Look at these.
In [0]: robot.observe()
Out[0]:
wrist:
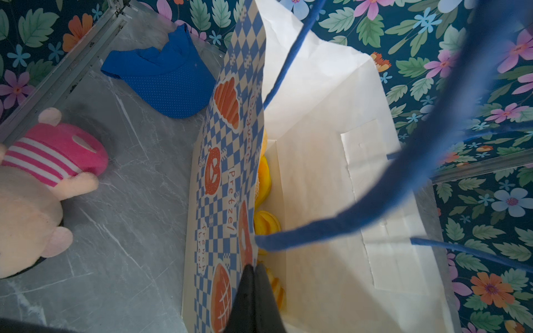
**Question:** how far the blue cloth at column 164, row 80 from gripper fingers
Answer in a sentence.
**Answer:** The blue cloth at column 164, row 80 is located 38.5 centimeters from the end effector's fingertips.

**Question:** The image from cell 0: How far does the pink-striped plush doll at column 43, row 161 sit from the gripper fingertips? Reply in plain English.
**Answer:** Straight-line range from the fingertips to the pink-striped plush doll at column 43, row 161: 29.0 centimeters.

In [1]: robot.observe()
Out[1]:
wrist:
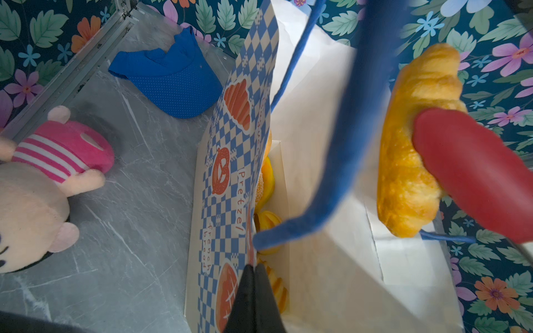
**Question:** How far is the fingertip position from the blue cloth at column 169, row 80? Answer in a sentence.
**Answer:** The blue cloth at column 169, row 80 is located 38.5 centimeters from the end effector's fingertips.

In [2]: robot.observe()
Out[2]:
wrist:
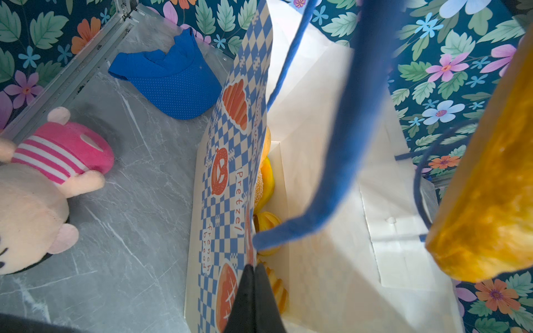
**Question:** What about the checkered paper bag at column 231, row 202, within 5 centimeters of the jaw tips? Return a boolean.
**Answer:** False

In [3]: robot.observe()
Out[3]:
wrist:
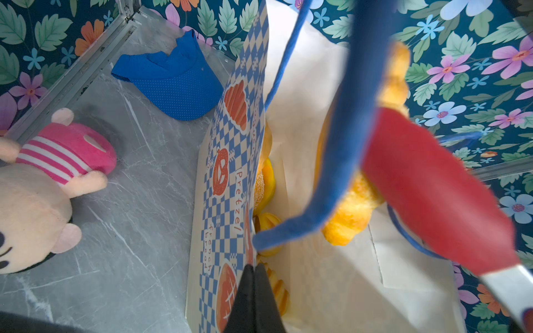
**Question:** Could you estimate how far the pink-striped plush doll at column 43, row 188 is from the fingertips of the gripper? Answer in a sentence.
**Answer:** Distance from the claw tips to the pink-striped plush doll at column 43, row 188 is estimated at 26.9 centimeters.

